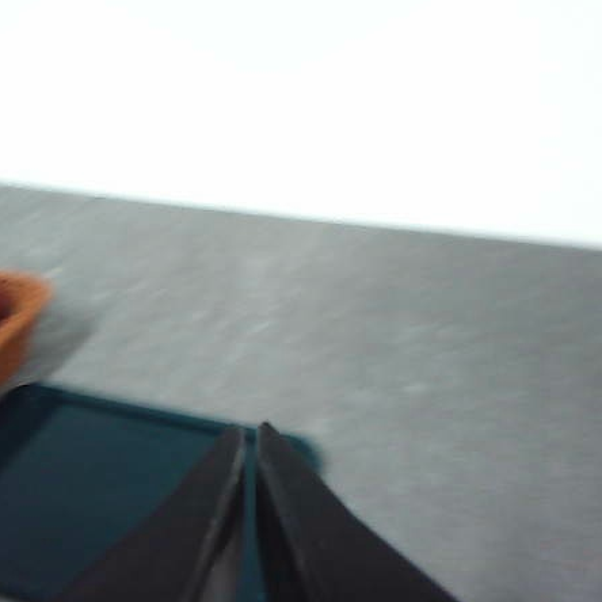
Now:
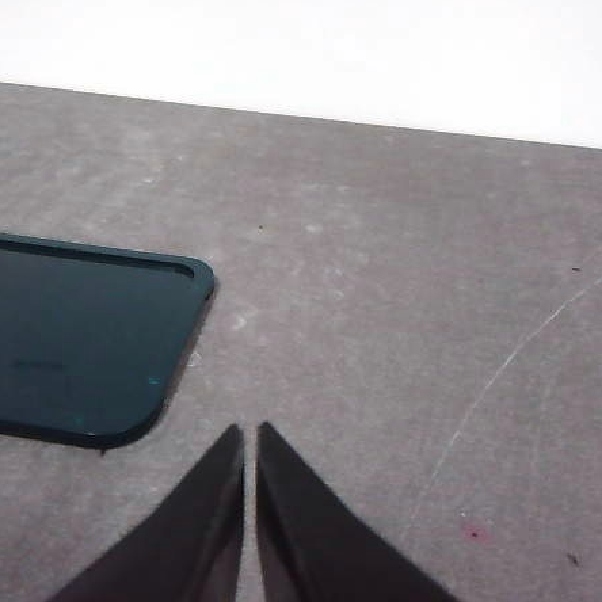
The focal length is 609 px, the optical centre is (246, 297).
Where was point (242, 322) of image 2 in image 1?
hidden
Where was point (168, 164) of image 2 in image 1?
[280, 303]
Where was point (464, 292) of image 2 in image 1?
[559, 479]
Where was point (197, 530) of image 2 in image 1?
on the gripper
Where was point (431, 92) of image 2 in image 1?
[542, 207]
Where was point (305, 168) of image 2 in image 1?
[409, 304]
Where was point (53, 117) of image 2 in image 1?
[180, 244]
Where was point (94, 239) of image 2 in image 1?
[215, 405]
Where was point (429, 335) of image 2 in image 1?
[518, 538]
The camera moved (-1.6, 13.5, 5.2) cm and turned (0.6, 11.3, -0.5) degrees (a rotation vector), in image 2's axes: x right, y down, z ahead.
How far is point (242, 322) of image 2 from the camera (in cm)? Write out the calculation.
In image 1: hidden, so can't triangulate
Depth: about 35.9 cm
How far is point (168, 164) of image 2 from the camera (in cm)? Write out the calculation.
In image 1: (280, 303)
Lens distortion: small
With the camera's turn undone = (280, 303) rotated by (-0.6, -11.3, 0.5) degrees = (159, 309)
Shift in y = 309 - 164 = 145 px
Pixels from centre = 309 - 297 = 12 px
Depth = (focal length * move down - pixels from centre * move ahead) / shift = (609 * 13.5 - 12 * 5.2) / 145 = (8221.5 - 62.4) / 145 = 8159.1 / 145 = 56.3 cm
